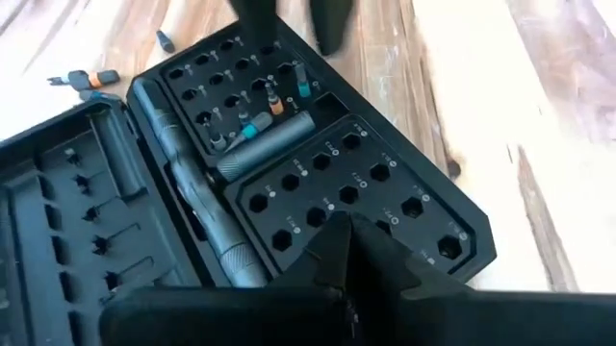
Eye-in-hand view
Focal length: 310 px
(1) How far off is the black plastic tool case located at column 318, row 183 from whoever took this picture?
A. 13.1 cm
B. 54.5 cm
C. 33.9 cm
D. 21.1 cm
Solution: A
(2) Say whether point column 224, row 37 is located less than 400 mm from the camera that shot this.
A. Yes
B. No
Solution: A
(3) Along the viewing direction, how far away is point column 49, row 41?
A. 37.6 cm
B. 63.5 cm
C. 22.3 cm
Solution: C
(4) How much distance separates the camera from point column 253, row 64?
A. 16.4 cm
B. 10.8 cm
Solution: A
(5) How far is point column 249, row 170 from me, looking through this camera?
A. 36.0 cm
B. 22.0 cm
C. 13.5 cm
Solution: C
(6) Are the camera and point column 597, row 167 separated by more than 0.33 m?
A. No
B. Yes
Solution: A
